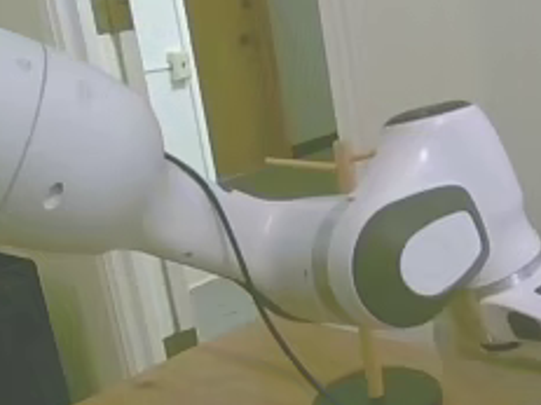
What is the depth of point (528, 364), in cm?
70.6
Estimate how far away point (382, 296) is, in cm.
59.3
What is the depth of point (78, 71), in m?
0.48
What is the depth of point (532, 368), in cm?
70.1
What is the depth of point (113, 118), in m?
0.48
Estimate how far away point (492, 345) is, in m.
0.70
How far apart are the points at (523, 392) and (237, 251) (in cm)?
25.0
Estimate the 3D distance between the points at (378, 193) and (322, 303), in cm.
8.8
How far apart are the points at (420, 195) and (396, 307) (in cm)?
7.7
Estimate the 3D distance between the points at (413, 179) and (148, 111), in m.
0.19
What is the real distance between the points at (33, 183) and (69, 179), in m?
0.02
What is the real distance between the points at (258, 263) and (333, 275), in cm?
8.5
